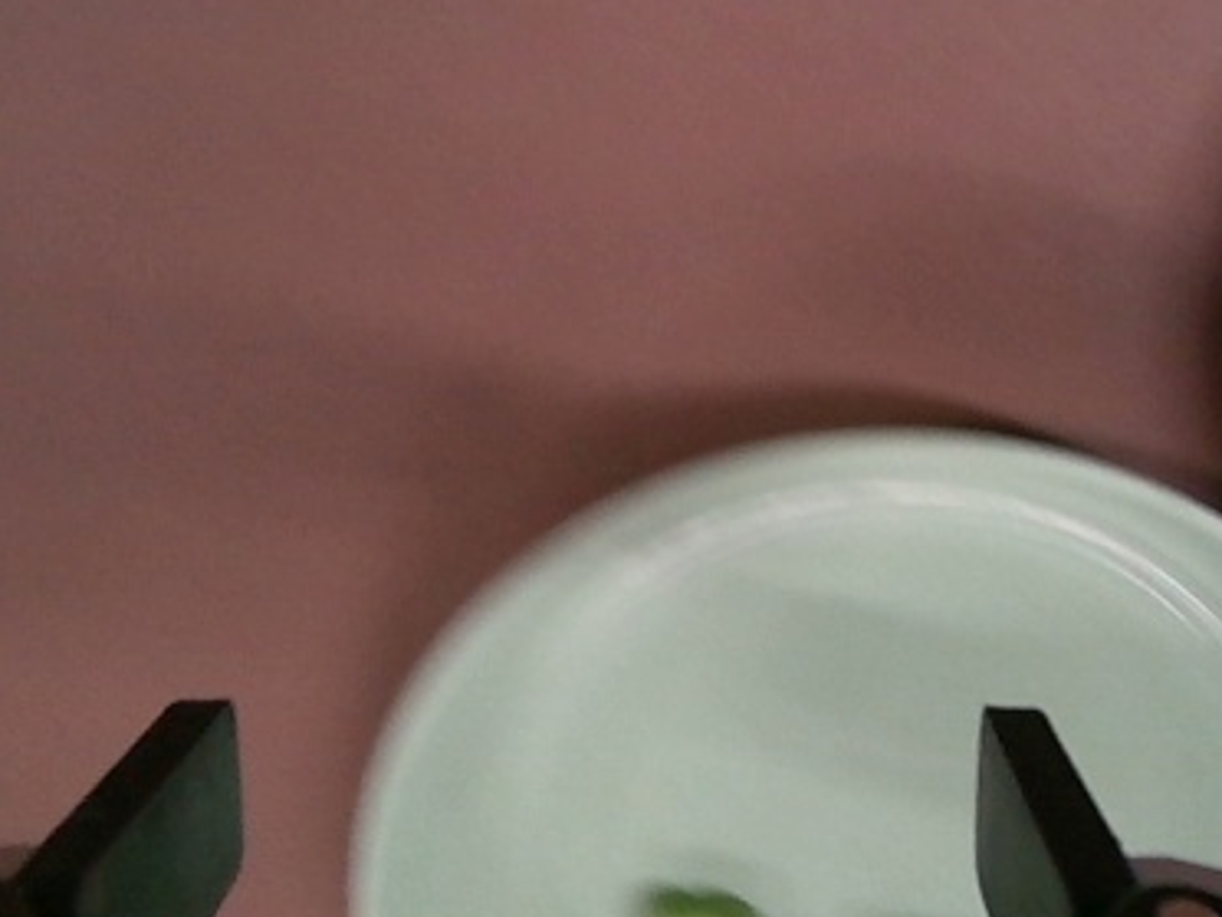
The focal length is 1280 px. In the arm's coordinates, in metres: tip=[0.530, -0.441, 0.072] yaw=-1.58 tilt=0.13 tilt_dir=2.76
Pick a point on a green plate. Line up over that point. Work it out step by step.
Green plate: pixel (724, 691)
Spot straight below the gripper: (647, 564)
Offset right in the image: about 0.013 m
Offset up in the image: about -0.030 m
Image right, in the arm's axes = (cos(yaw), sin(yaw)) = (cos(-1.58), sin(-1.58)) = (-0.009, -1.000)
Image up, in the arm's axes = (-sin(yaw), cos(yaw)) = (1.000, -0.009)
Move = offset right * image right + offset up * image up = 0.013 * (-0.009, -1.000) + (-0.030) * (1.000, -0.009) = (-0.030, -0.013) m
Goal = tip + move = (0.530, -0.441) + (-0.030, -0.013) = (0.500, -0.454) m
Distance to move = sqrt((-0.030)^2 + (-0.013)^2) = 0.033 m
Already lined up (within 0.02 m)? 0.033 >= 0.02, so no
